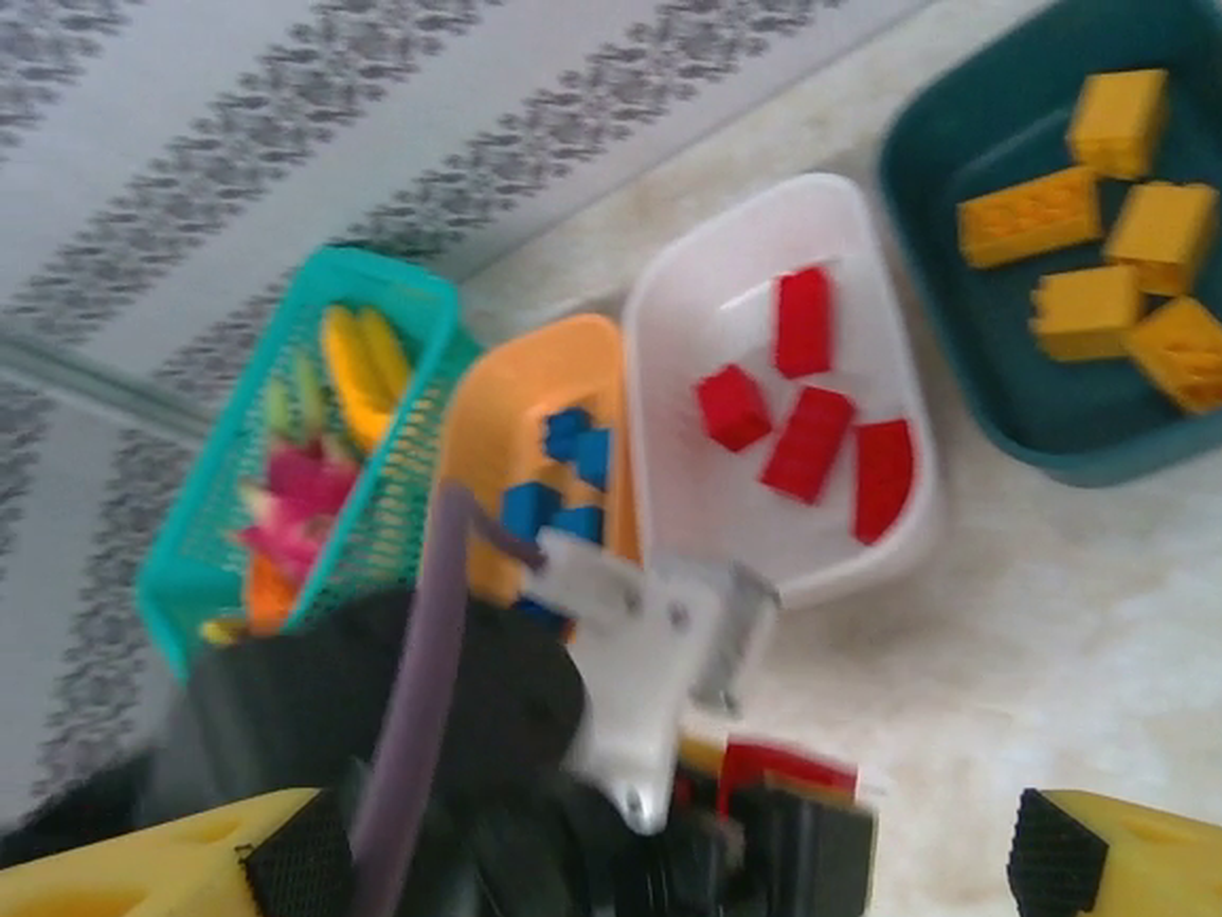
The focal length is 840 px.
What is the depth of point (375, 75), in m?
0.578
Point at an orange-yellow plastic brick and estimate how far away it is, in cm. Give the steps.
Pixel: (1051, 212)
Edge pixels: (1020, 186), (1038, 253)
Apparent size = √((1038 − 1020)² + (253 − 186)²) = 69 px
Real size ≈ 3.8 cm
Depth = focal length × real size / apparent size = 840 × 3.8 / 69 = 46.3 cm
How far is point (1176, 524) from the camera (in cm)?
37.3
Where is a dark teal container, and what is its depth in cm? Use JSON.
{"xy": [985, 128], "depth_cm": 46.6}
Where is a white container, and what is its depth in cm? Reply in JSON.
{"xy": [699, 308], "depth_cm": 55.3}
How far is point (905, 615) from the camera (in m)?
0.432
